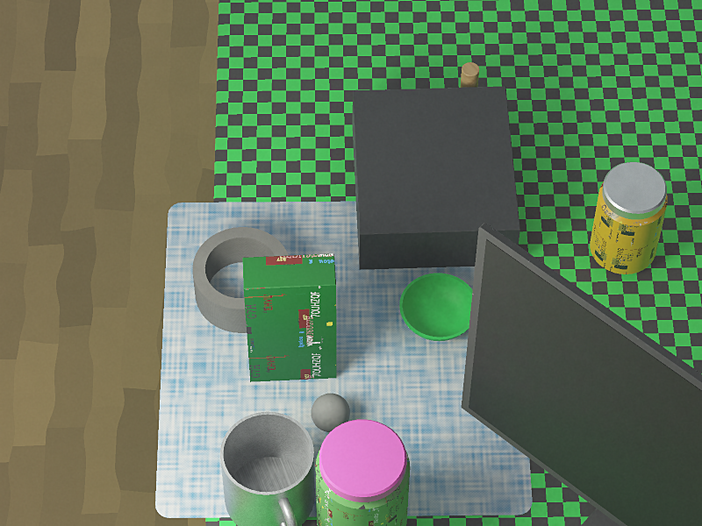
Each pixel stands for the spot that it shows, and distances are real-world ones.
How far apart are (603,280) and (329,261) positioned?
0.36 metres

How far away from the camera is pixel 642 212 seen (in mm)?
2158

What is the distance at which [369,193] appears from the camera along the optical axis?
2.23 meters

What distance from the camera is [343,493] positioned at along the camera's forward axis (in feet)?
6.44

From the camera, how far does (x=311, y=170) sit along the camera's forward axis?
2.33 m

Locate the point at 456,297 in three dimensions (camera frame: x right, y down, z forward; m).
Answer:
(0.112, 0.037, 2.227)

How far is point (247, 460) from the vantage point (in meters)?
2.12

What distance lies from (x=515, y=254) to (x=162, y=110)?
1.61 m

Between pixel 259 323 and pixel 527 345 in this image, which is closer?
pixel 527 345

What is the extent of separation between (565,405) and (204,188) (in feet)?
4.66

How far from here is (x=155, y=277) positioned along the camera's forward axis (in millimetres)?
3137

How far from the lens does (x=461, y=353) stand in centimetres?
220.1

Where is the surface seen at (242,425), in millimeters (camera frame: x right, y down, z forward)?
(-106, 159, 2057)

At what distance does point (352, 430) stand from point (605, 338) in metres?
0.33

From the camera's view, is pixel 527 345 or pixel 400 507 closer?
pixel 527 345

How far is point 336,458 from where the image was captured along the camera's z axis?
6.499 feet

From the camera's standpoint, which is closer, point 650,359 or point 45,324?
point 650,359
